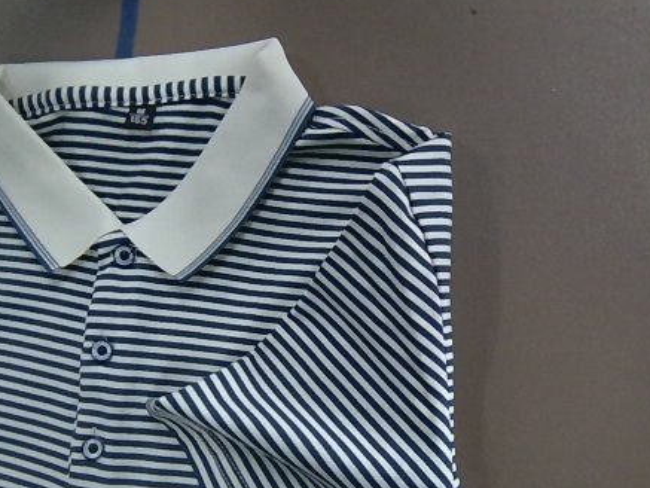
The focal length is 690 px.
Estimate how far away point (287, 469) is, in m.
0.322
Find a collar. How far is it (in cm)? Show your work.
Position in the image: (60, 214)
Endpoints: (133, 58), (152, 259)
Apparent span = sqrt((152 - 133)**2 + (259 - 58)**2) = 202 px
True span ~ 11.0 cm
Depth = focal length * true span / apparent span = 690 * 11.0 / 202 = 37.6 cm
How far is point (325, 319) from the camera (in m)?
0.331
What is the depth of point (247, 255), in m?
0.347
